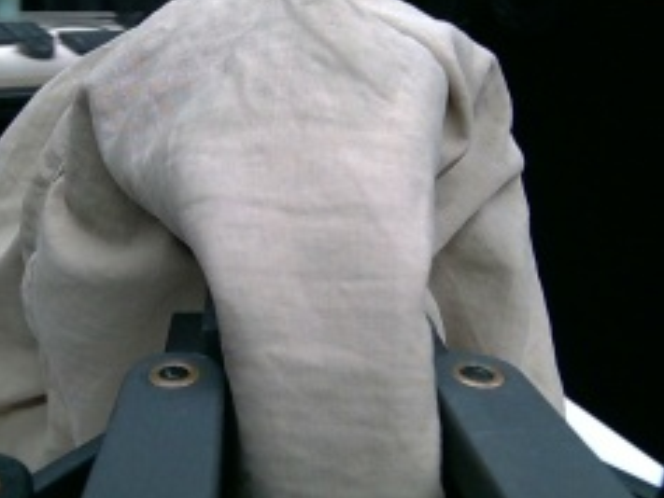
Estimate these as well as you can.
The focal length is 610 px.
In this picture, how far from the camera is point (320, 275)?

From the viewpoint of this photo, point (320, 275) is 7.1 cm away.

Range to point (194, 443)?

Point (194, 443) appears at a camera distance of 5.9 cm.

Point (595, 177) vs point (166, 390): is the first one nearer the camera? True or false?

False

What is the distance between the camera and point (242, 166)?

By my estimate, point (242, 166) is 7.5 cm from the camera.

What depth does the camera see point (270, 471) at?

Point (270, 471) appears at a camera distance of 6.6 cm.

